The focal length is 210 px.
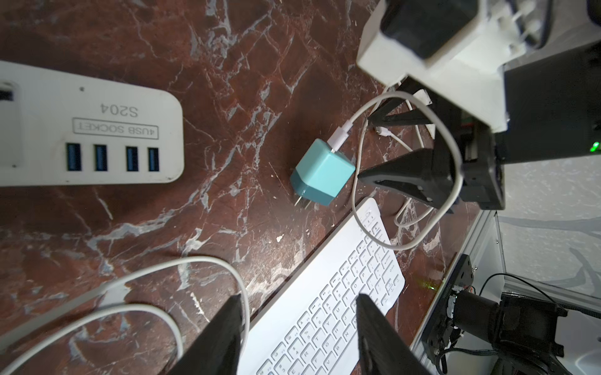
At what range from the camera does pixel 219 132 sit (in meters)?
0.164

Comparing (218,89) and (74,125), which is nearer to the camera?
(74,125)

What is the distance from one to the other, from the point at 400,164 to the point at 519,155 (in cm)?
6.8

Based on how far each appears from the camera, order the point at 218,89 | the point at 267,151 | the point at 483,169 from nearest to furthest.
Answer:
the point at 483,169
the point at 218,89
the point at 267,151

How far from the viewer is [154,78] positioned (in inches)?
5.52

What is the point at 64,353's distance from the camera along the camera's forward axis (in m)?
0.120

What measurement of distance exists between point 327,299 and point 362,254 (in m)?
0.065

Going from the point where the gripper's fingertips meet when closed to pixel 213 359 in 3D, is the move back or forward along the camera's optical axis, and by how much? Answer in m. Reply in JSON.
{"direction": "back", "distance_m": 0.029}

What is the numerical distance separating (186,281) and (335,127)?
19.3cm

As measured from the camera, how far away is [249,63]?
0.176 metres

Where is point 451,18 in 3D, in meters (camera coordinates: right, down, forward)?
(0.061, -0.064, 0.085)

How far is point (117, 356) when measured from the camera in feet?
0.436

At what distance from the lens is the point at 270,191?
19.0 cm

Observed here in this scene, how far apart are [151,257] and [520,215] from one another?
2.478ft

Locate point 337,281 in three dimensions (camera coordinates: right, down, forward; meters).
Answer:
(0.042, 0.098, 0.232)

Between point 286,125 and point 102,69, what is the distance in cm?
12.8

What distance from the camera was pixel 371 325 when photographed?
0.243 feet

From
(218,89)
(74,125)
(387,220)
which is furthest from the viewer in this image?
(387,220)

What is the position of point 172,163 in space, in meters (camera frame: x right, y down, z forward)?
(-0.073, -0.012, 0.121)

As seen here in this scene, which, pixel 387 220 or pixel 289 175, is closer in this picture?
pixel 289 175

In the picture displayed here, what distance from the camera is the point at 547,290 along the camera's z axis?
0.568 meters

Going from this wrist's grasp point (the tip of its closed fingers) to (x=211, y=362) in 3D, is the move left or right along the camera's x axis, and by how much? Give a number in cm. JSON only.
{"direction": "left", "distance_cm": 2.7}

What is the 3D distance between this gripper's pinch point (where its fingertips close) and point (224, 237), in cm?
9.5

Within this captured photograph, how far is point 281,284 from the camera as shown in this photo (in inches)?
7.83

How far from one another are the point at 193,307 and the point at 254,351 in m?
0.067

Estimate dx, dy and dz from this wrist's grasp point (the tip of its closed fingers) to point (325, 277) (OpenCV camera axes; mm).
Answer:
(28, 41, 129)

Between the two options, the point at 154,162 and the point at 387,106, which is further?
the point at 387,106
